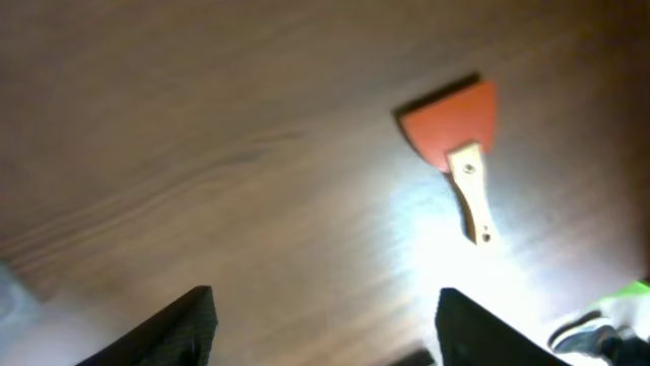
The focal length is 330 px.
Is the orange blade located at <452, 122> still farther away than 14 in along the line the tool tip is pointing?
no
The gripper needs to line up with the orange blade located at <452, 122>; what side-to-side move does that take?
Maybe 5.0 in right.
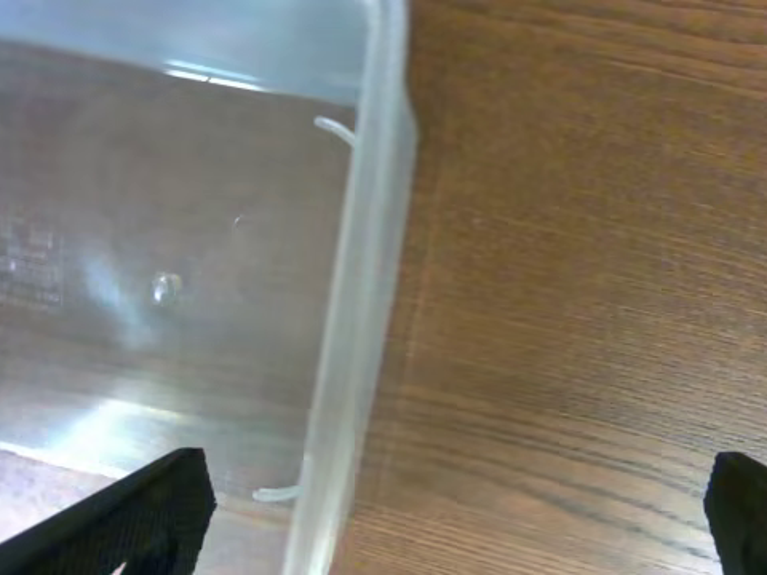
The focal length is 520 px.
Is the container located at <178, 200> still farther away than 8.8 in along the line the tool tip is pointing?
no
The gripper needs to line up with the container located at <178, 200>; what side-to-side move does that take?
Maybe 4.1 in left.
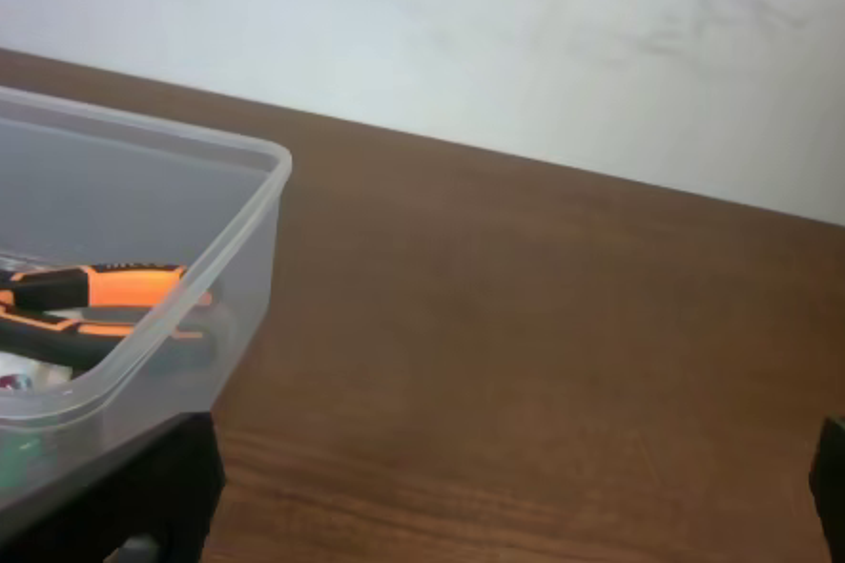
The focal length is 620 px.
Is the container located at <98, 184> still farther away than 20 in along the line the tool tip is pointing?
no
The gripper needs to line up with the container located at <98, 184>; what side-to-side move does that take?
Maybe 8.8 in left.
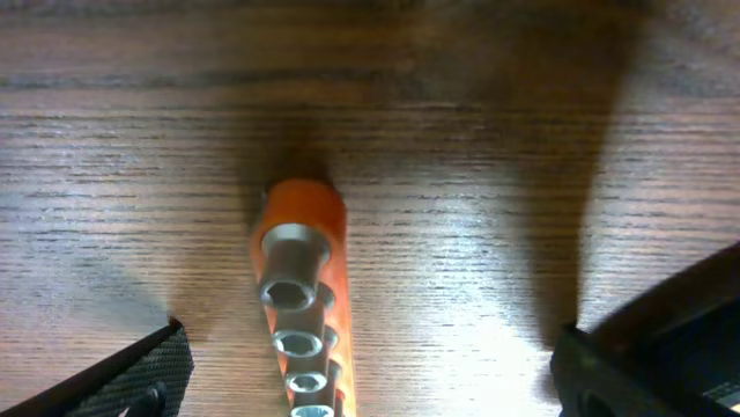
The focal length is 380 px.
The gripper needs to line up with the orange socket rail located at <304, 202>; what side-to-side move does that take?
Maybe 0.4 in left.
